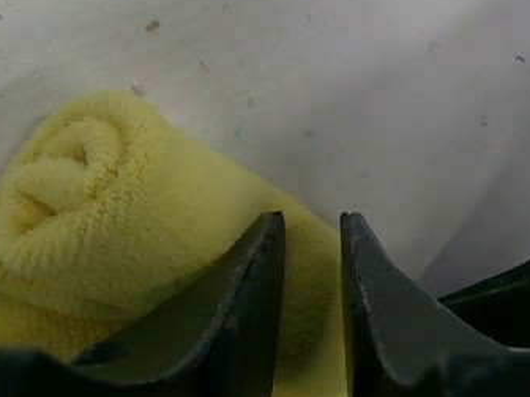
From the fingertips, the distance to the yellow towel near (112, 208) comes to 50mm.
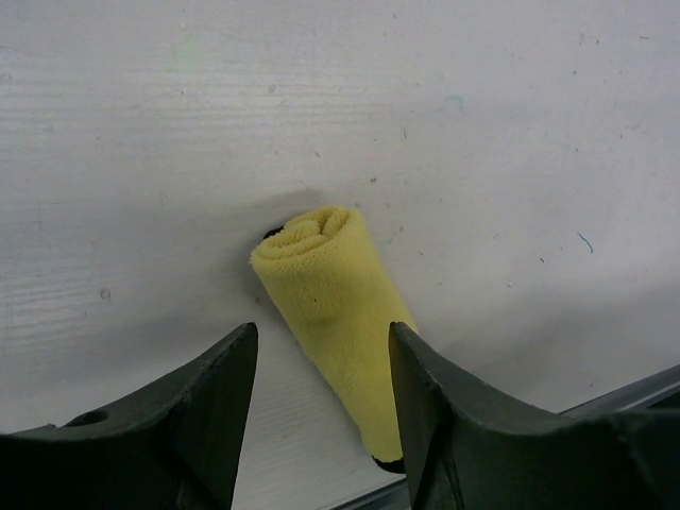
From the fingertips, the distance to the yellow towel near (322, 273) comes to 33mm.
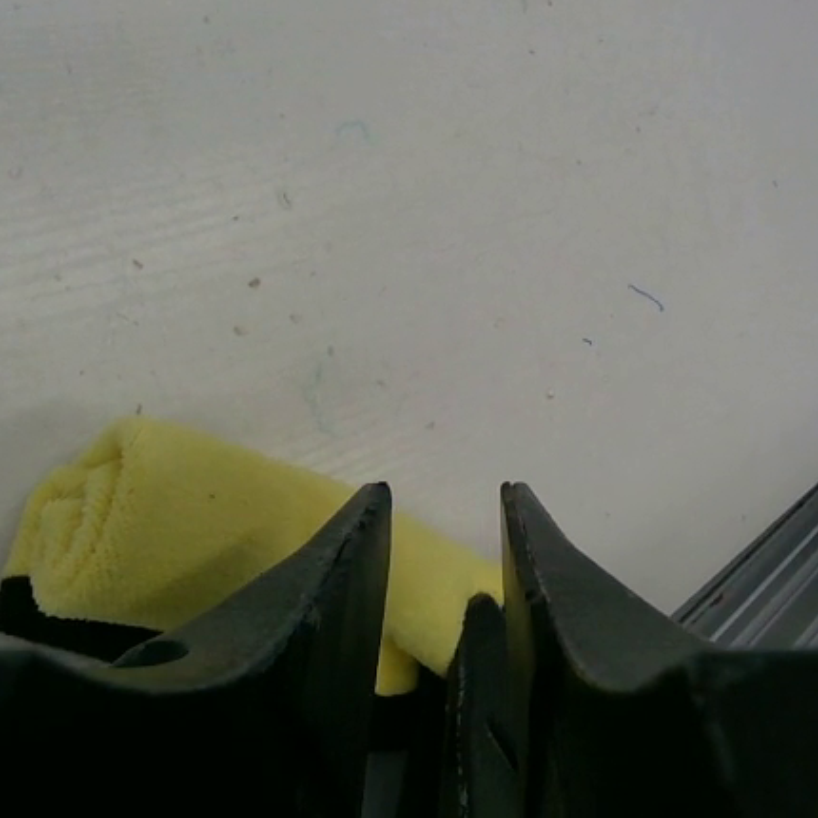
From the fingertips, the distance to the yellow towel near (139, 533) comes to 62mm.
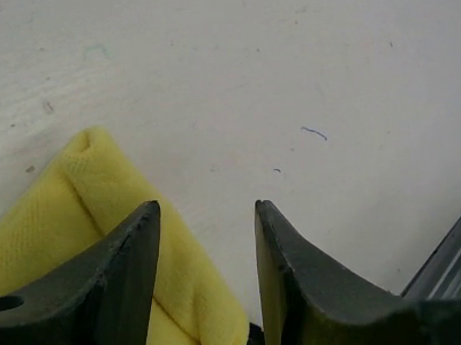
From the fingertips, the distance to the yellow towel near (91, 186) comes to 49mm.
